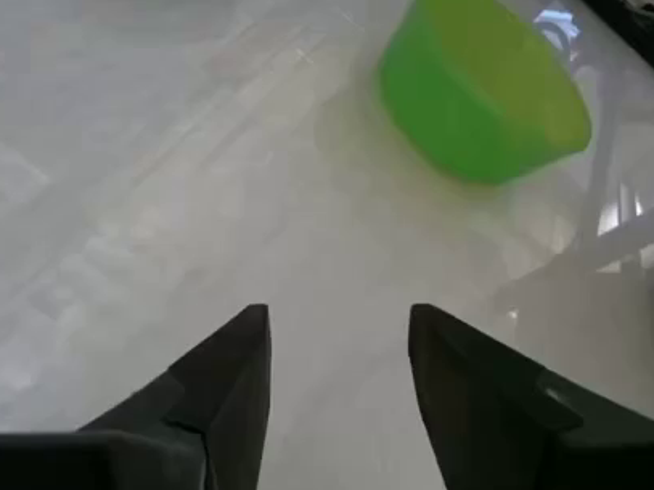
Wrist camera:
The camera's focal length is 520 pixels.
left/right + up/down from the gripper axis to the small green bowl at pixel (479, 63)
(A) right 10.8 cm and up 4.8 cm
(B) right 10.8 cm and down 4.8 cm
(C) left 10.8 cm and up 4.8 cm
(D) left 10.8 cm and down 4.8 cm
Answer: A
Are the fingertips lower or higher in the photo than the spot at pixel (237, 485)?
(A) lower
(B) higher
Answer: B
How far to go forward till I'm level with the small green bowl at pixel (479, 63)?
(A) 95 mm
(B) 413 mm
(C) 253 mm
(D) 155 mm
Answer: C
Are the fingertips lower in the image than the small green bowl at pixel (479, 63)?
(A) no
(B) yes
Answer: B
